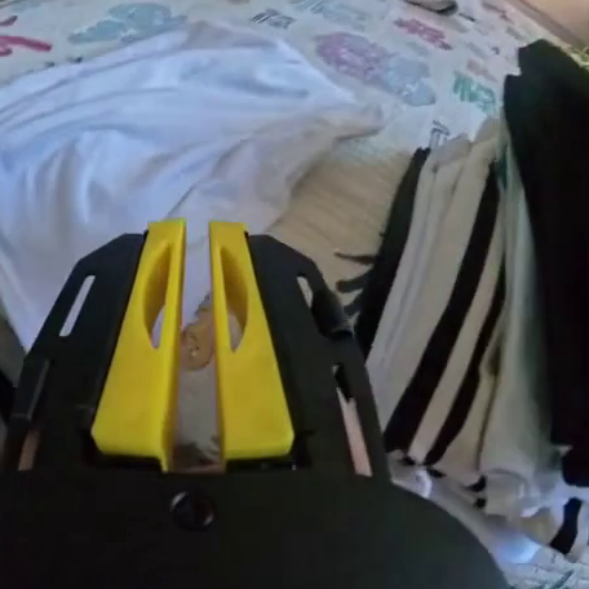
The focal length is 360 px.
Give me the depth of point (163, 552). Close to 0.043 metres.
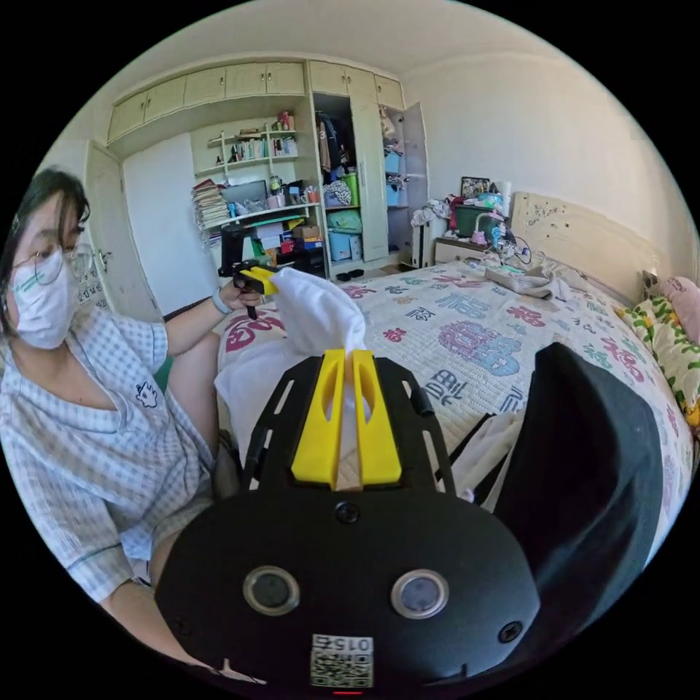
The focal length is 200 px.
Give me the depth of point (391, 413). Close to 0.078 metres.
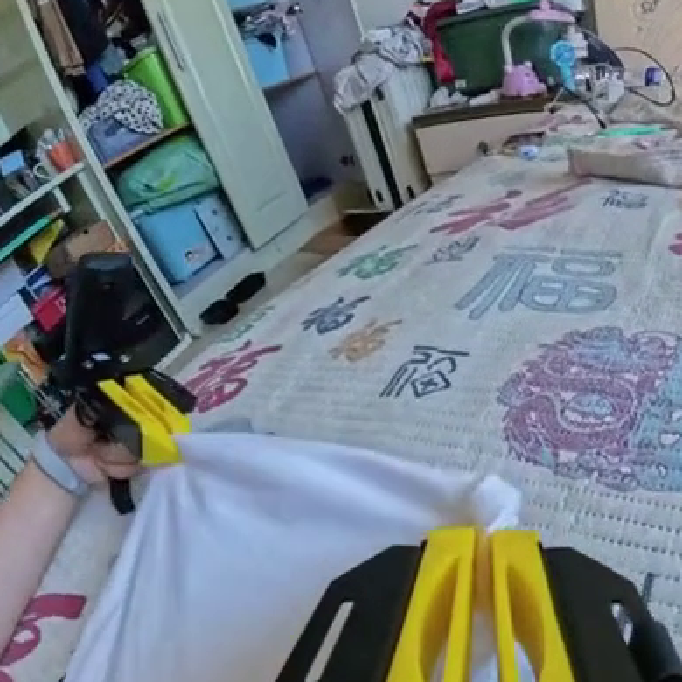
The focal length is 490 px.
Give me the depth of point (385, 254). Close to 0.785 metres.
